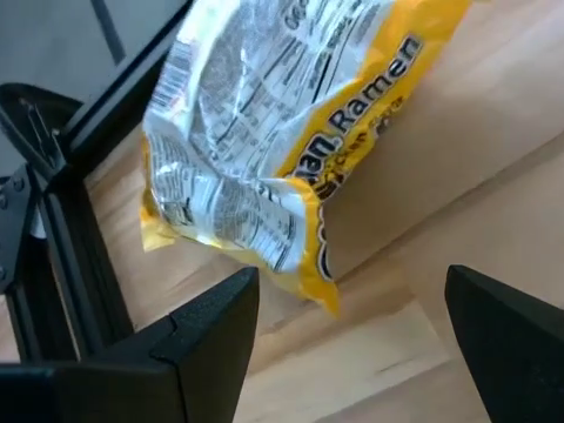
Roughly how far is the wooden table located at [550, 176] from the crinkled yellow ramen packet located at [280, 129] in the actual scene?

8.9 centimeters

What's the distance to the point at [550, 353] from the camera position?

6.0 centimeters

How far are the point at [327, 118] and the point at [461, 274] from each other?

5.7 centimeters

